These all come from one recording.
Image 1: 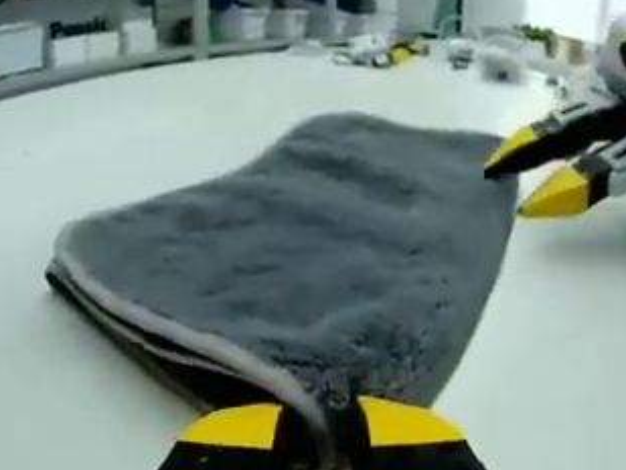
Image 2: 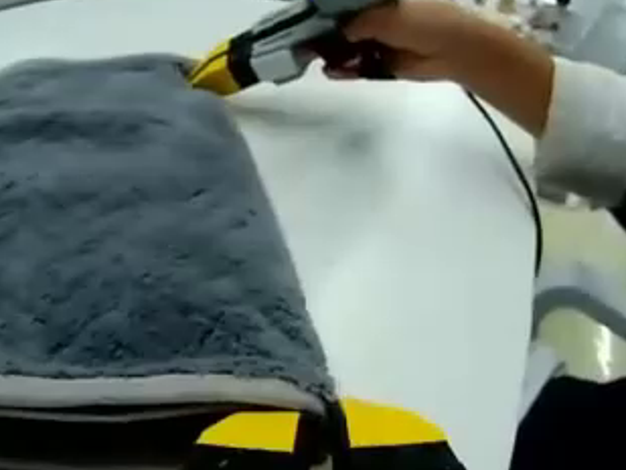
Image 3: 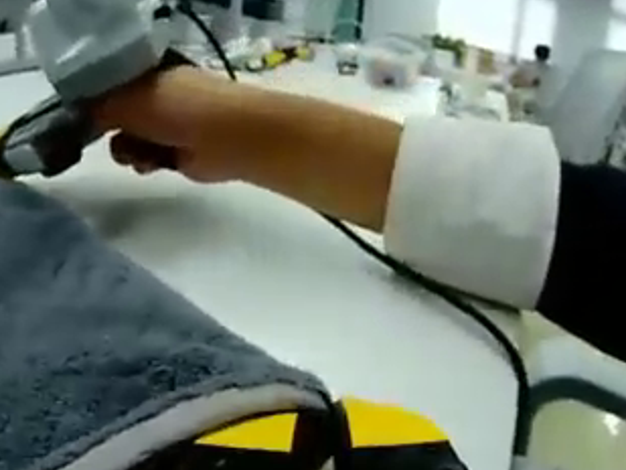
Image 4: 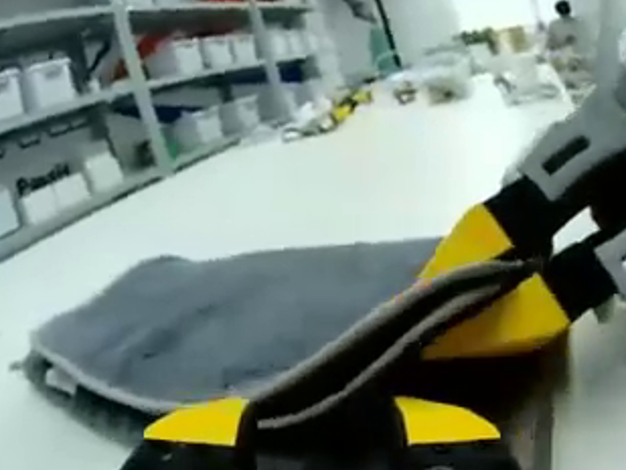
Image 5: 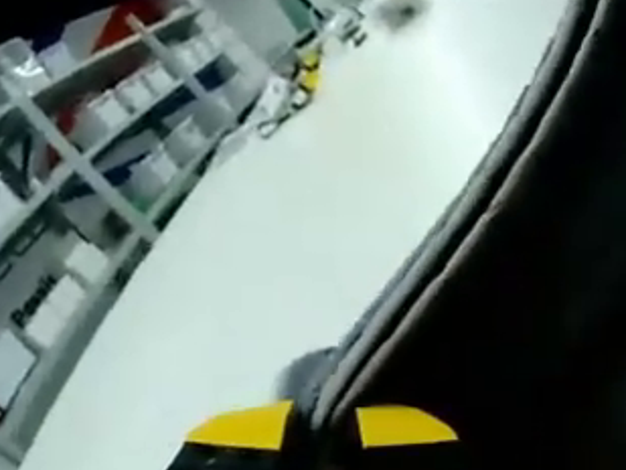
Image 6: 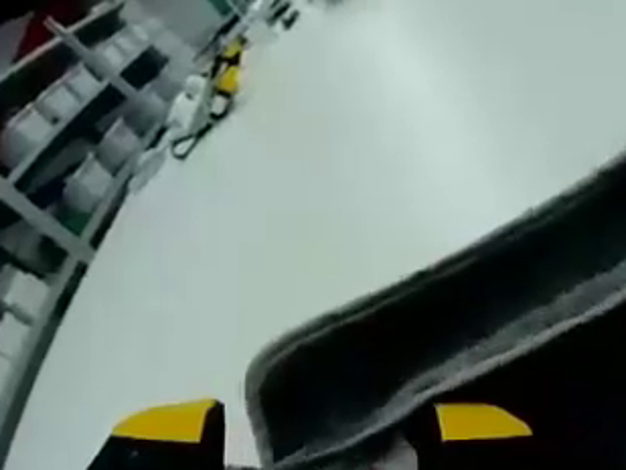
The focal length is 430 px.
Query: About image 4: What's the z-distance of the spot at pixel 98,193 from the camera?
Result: Approx. 2.404m.
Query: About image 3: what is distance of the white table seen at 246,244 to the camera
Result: Approx. 0.239m.
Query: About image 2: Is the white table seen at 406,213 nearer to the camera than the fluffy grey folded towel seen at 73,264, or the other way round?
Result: The fluffy grey folded towel.
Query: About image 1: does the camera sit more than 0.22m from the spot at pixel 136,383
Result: No.
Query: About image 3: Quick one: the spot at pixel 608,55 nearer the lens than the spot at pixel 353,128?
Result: No.
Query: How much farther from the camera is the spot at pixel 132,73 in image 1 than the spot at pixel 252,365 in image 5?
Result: 0.732m.
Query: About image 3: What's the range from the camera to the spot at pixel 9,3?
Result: Approx. 1.952m.
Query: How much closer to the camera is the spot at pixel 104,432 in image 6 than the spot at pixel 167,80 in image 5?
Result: 2.884m.
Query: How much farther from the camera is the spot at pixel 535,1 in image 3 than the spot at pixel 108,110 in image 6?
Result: 1.017m.
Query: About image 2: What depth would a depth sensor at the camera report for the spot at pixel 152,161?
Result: Approx. 0.195m.
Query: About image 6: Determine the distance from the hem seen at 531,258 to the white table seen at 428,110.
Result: Approx. 0.163m.
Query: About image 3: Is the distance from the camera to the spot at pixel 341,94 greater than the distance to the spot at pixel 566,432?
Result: Yes.
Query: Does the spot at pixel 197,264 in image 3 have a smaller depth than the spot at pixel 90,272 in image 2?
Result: No.
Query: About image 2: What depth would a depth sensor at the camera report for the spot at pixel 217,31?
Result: Approx. 0.593m.
